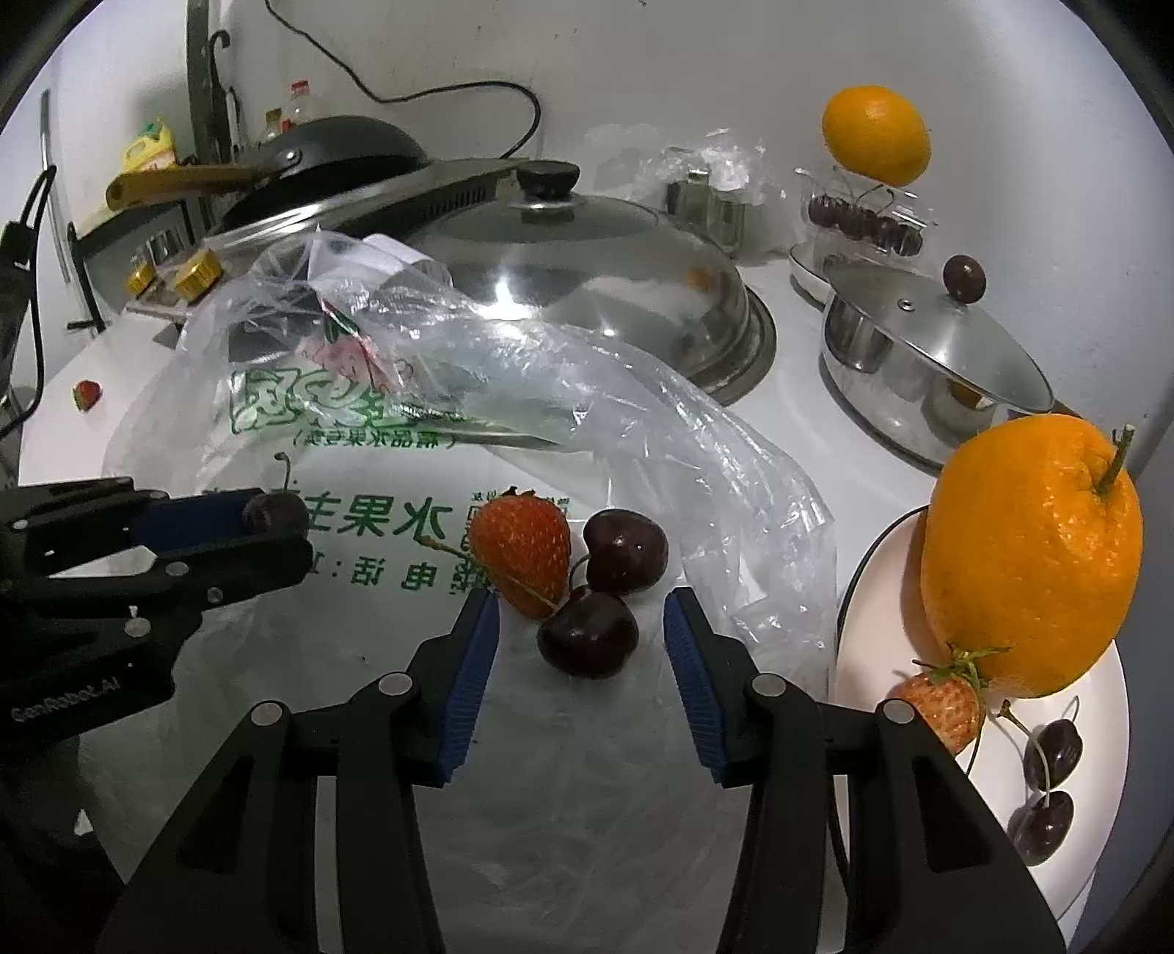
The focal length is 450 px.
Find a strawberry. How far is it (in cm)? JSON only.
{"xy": [519, 534], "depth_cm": 13.6}
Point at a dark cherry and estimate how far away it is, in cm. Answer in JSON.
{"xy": [588, 641], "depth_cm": 11.7}
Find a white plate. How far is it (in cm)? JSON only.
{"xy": [882, 617], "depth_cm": 12.8}
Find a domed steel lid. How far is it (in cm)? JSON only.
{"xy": [596, 263], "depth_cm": 22.6}
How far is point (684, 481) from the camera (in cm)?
12.8
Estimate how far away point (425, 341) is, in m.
0.176
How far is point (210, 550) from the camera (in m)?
0.093
